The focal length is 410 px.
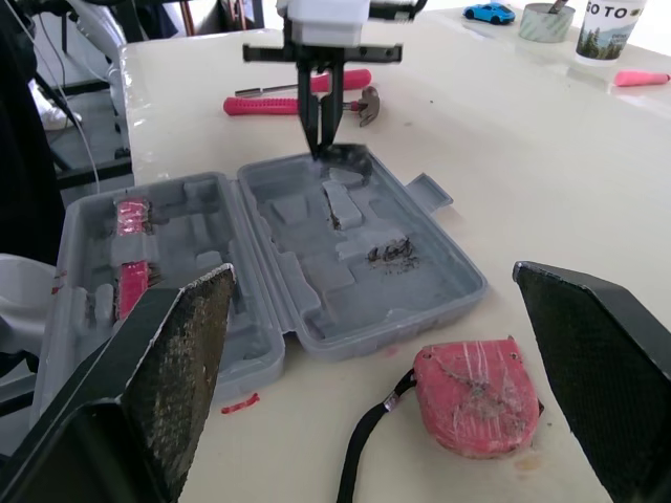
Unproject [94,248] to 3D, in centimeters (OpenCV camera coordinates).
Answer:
(-18.4, -0.3, 30.0)

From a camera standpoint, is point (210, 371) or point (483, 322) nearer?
point (210, 371)

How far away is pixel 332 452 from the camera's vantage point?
7.78 inches

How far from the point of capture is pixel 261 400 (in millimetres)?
217

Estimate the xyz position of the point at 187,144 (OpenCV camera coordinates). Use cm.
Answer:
(-16.3, -11.7, 43.0)

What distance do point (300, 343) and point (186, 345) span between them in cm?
17.6

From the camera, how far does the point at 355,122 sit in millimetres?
464

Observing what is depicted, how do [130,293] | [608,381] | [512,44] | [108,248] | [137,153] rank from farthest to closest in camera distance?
1. [512,44]
2. [137,153]
3. [108,248]
4. [130,293]
5. [608,381]

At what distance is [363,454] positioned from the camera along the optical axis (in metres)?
0.197

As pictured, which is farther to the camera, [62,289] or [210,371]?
[62,289]

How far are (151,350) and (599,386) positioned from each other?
0.245 ft

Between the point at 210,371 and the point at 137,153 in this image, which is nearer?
the point at 210,371

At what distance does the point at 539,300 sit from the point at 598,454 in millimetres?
32

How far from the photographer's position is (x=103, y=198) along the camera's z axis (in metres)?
0.305

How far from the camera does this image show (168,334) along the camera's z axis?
0.215 feet

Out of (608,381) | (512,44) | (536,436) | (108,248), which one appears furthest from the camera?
(512,44)

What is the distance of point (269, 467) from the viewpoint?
0.629 ft

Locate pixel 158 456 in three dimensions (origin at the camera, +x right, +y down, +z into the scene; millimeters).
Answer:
(-28, 31, 61)

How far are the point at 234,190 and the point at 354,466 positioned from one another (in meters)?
0.223

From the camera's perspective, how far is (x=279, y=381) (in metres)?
0.225

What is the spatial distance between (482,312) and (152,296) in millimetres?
229

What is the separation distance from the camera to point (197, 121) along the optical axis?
469 mm

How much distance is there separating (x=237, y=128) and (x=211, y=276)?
1.324 ft
